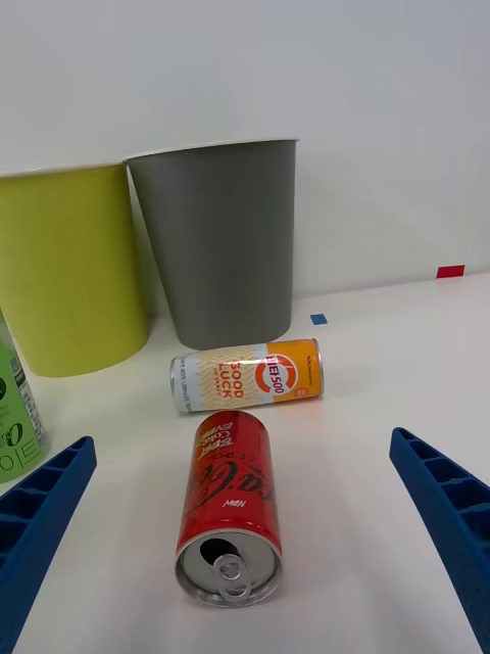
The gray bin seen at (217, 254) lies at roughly 17 in from the camera.
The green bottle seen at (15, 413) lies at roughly 12 in from the camera.
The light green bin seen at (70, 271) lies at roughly 17 in from the camera.
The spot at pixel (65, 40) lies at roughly 19 in from the camera.
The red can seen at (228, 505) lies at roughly 8 in from the camera.
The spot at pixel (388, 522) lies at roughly 9 in from the camera.
